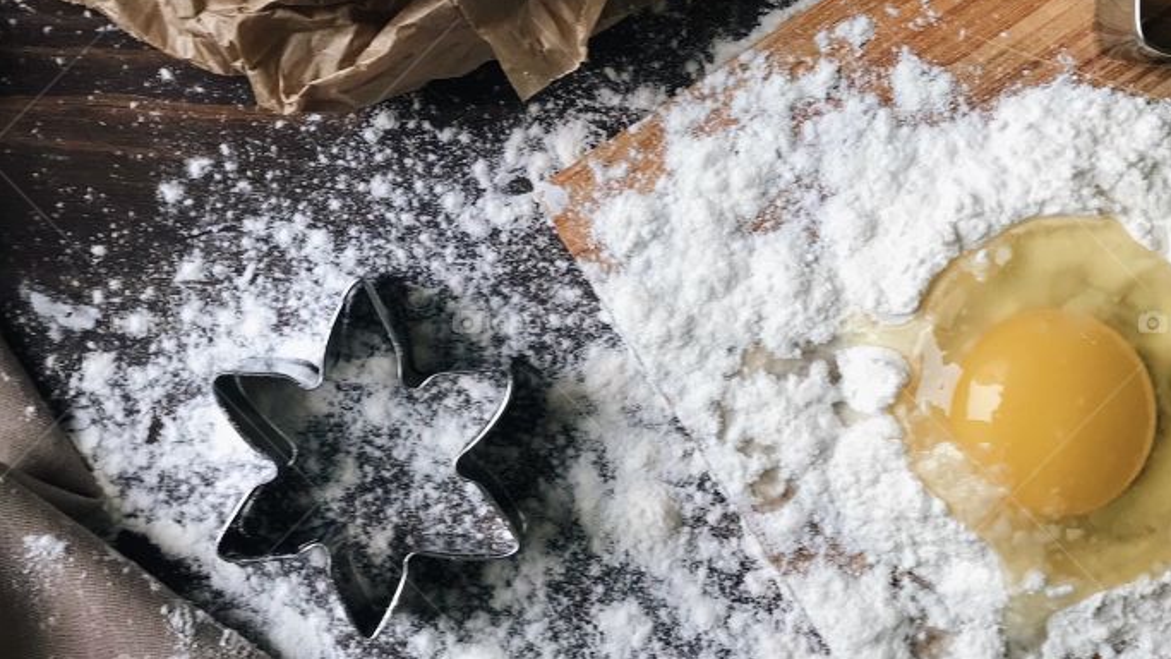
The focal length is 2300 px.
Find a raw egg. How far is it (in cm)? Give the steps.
Pixel: (1068, 405)
Edges: (995, 239), (1144, 574)
Size in pixels = sqrt((1144 - 995)^2 + (574 - 239)^2) = 367 px
Actual size: about 8.4 cm
Distance = focal length * actual size / size in pixels = 2300 * 8.4 / 367 = 52.6 cm
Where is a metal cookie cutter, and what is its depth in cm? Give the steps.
Pixel: (316, 510)
Edges: (338, 302), (395, 606)
Size in pixels = sqrt((395 - 338)^2 + (606 - 302)^2) = 309 px
Actual size: about 7.3 cm
Distance = focal length * actual size / size in pixels = 2300 * 7.3 / 309 = 54.3 cm
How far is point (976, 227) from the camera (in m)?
0.529
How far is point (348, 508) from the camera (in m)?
0.549
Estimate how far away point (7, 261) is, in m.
0.559
